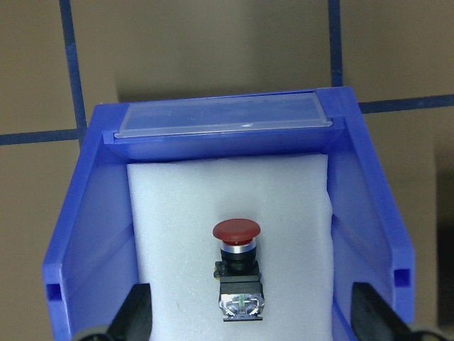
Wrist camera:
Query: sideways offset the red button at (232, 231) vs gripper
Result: Left by 1.0 cm
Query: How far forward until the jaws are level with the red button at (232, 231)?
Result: Around 9.9 cm
